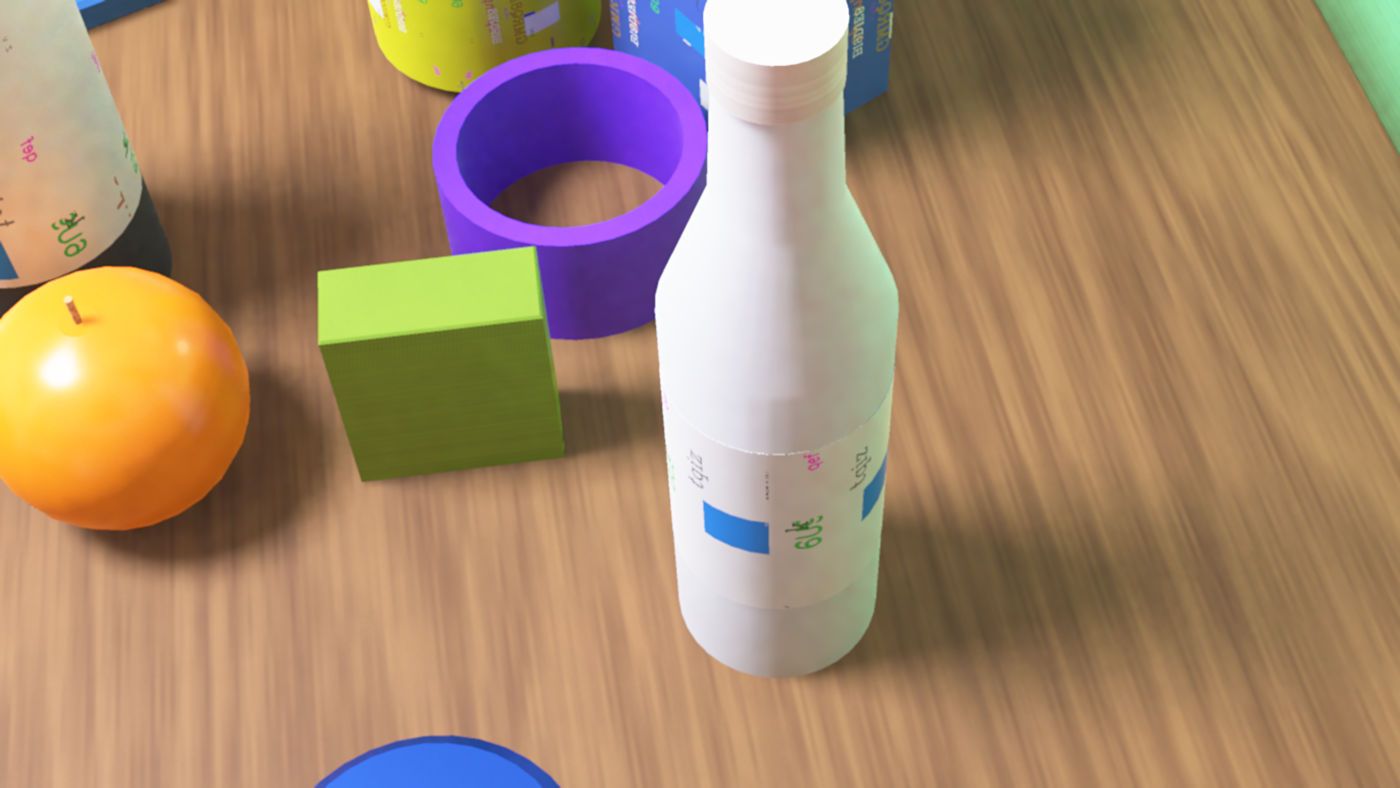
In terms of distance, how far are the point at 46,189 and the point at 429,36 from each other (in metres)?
0.159

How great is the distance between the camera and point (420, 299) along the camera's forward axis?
55.7 cm

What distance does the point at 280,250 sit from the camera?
668 mm

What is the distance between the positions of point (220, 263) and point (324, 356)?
131 mm

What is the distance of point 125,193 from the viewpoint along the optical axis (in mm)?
618

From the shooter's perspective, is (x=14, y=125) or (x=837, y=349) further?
(x=14, y=125)

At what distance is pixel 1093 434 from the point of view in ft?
1.996

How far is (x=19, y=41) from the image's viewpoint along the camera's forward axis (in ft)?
1.791

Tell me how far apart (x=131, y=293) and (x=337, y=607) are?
0.370 feet

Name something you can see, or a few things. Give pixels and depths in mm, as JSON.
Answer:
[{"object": "bottle", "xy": [777, 355], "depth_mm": 443}]

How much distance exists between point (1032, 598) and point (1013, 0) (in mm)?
269

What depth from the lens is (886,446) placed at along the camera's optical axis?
0.502m

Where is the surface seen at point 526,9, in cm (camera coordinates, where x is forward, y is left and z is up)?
(67.8, 6.2, 13.8)

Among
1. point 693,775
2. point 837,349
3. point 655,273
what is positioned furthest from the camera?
point 655,273

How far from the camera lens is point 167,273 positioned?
0.659m

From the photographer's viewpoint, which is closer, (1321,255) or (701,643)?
(701,643)

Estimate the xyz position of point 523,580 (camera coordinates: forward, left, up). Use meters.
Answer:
(0.583, 0.054, -0.057)

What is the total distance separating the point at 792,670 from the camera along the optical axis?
1.825ft
